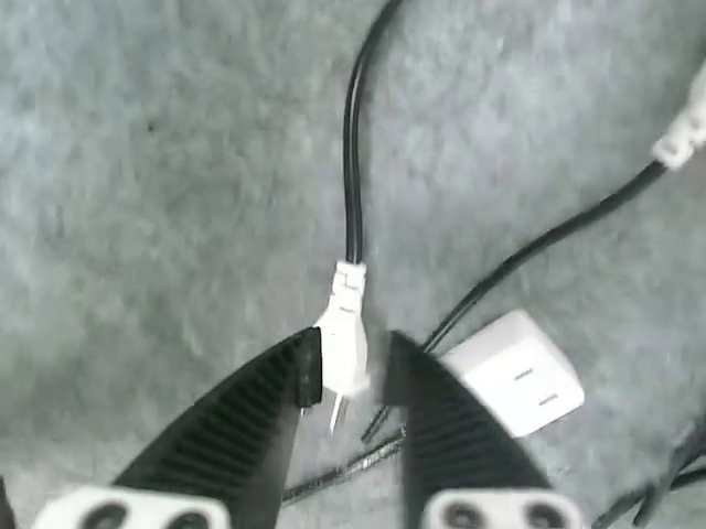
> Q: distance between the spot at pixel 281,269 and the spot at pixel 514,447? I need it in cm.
Approx. 9.4 centimeters.
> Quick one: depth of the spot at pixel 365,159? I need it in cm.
Approx. 14.7 centimeters.
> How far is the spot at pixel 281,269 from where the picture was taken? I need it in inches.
Approx. 6.4 inches.
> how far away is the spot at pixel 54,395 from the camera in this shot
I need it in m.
Approx. 0.184 meters.
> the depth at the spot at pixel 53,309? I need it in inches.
Approx. 6.7 inches.
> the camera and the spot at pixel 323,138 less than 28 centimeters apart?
Yep.
